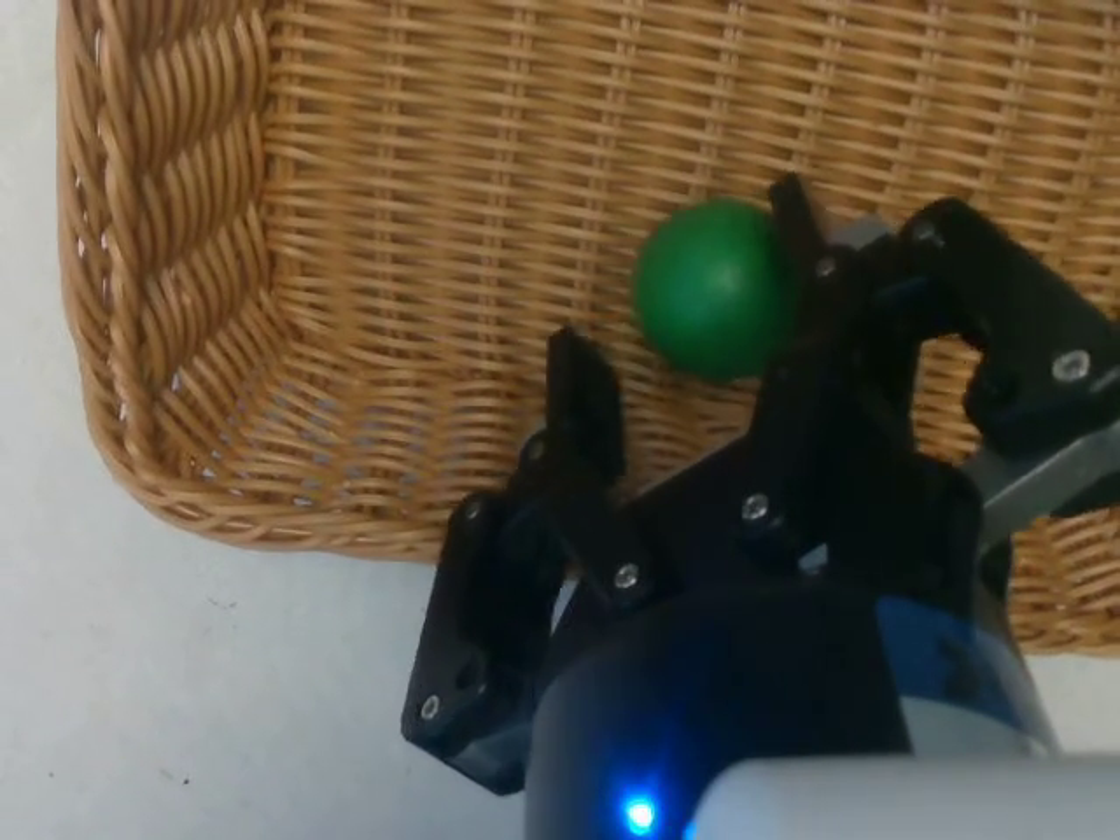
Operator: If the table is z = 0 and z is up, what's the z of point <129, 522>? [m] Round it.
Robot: Its height is 0.00 metres.
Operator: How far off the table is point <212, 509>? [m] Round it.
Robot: It's 0.06 metres up.
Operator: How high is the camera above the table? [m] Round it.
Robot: It's 0.29 metres up.
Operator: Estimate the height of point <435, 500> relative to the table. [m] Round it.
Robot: Its height is 0.05 metres.
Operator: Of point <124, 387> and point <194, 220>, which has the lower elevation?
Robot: Point <194, 220> is lower.
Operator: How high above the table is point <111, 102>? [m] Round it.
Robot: It's 0.06 metres up.
